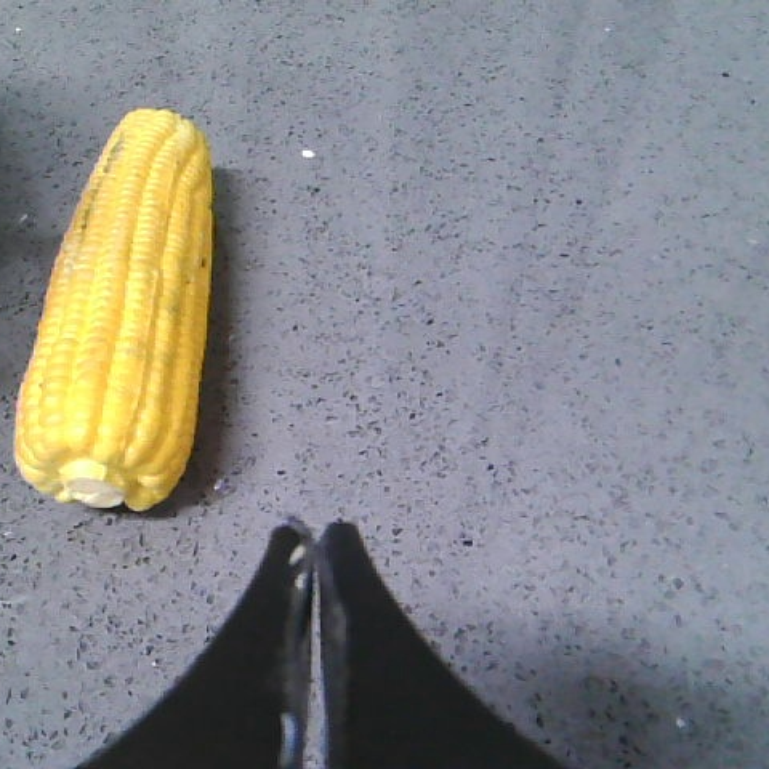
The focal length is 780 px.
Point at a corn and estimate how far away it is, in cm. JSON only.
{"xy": [106, 409], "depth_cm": 21.0}
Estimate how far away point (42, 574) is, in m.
0.232
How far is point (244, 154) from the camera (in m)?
0.341
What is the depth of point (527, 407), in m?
0.258
